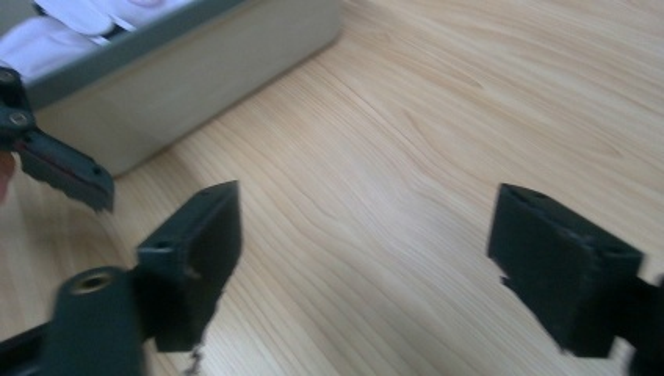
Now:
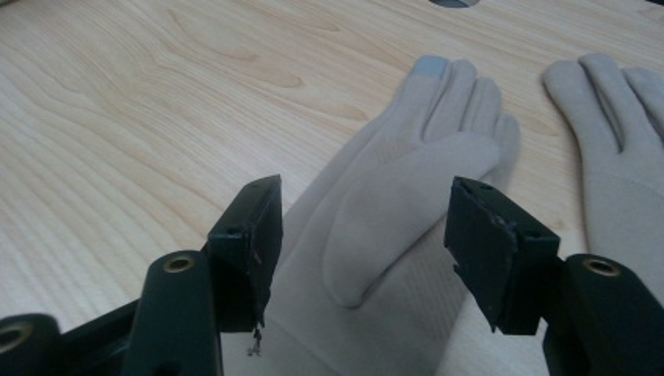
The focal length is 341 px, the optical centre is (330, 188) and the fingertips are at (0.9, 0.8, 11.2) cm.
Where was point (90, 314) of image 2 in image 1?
out of view
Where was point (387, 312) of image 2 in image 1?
out of view
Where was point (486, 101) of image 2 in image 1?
out of view
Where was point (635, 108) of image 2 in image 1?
out of view
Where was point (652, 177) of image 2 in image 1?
out of view
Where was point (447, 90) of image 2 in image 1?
out of view
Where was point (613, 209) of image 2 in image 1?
out of view
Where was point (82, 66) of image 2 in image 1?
[333, 184]
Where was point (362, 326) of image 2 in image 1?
out of view
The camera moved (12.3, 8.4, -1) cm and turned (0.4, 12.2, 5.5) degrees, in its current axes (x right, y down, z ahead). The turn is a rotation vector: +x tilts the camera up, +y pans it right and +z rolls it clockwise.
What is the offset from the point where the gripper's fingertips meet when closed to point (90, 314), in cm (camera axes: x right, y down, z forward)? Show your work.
Match in image 1: out of view, so can't triangulate
Depth ≈ 14.2 cm
Right of the camera = (x − centre x) × depth ÷ focal length = (90 − 330) × 14.2 ÷ 341 = -10.0 cm
Down from the camera = (y − centre y) × depth ÷ focal length = (314 − 188) × 14.2 ÷ 341 = 5.2 cm
Offset = (right, down, depth) − fingertips = (-10.0, 5.2, 14.2) − (0.9, 0.8, 11.2) = (-10.9, 4.4, 3.0) cm
Between the fingers? no
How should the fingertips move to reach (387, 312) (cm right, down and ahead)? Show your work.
Match in image 1: out of view, so can't triangulate
Depth ≈ 12.5 cm
Right of the camera = (x − centre x) × depth ÷ focal length = (387 − 330) × 12.5 ÷ 341 = 2.1 cm
Down from the camera = (y − centre y) × depth ÷ focal length = (312 − 188) × 12.5 ÷ 341 = 4.5 cm
Offset = (right, down, depth) − fingertips = (2.1, 4.5, 12.5) − (0.9, 0.8, 11.2) = (1.2, 3.7, 1.3) cm
Between the fingers? no
